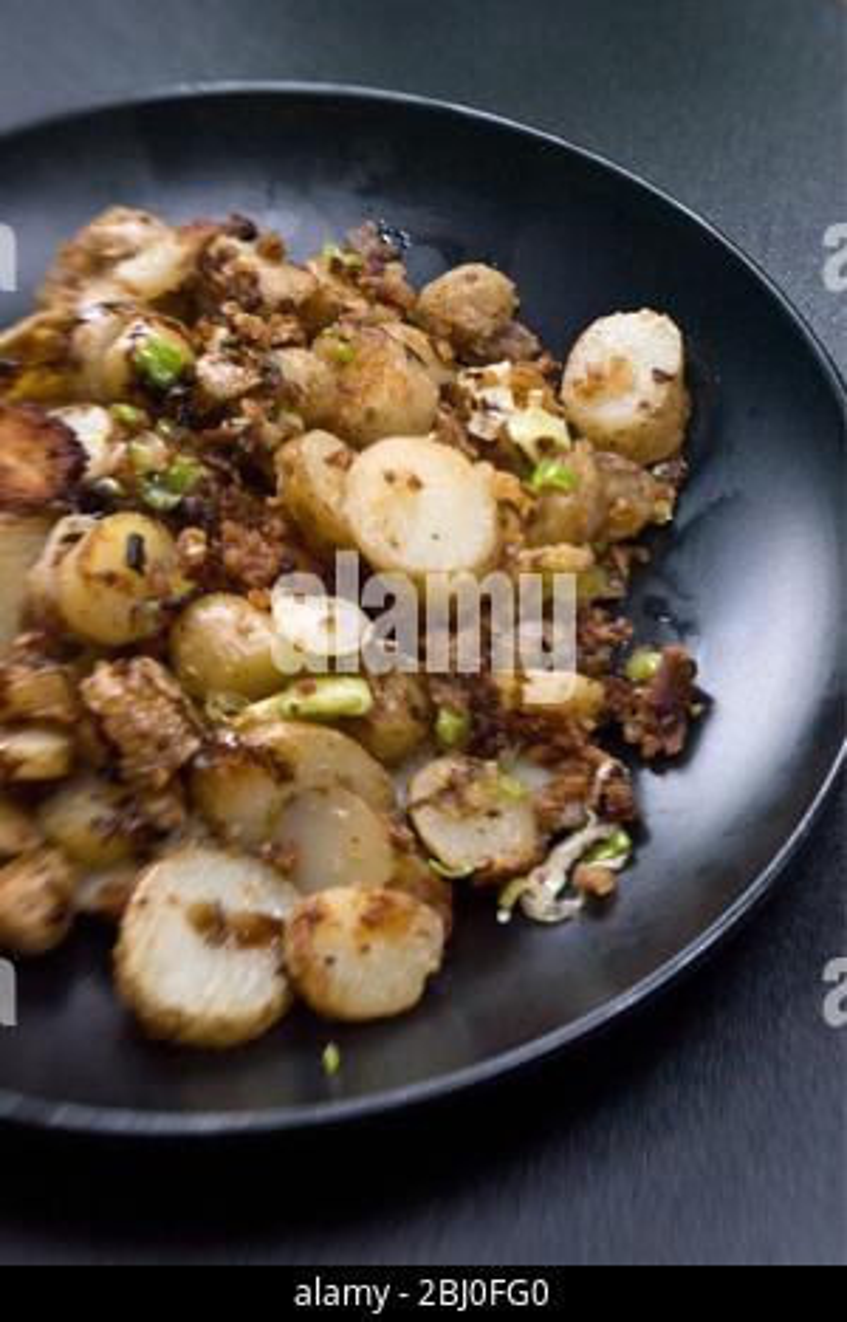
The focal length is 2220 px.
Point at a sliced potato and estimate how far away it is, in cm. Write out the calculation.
Location: (207, 950)
Opposite edges: (193, 1046), (218, 851)
Size in the image = √((218 - 193)² + (1046 - 851)²) = 197 px
True size ≈ 4.0 cm
Depth = focal length · true size / size in the image = 2220 · 4.0 / 197 = 45.1 cm
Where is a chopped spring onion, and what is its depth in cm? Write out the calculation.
Location: (317, 701)
Opposite edges: (244, 713), (371, 693)
Size in the image = √((371 - 244)² + (713 - 693)²) = 129 px
True size ≈ 2.8 cm
Depth = focal length · true size / size in the image = 2220 · 2.8 / 129 = 48.2 cm
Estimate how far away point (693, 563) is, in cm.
54.2
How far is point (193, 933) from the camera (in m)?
0.453
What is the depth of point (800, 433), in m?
0.545
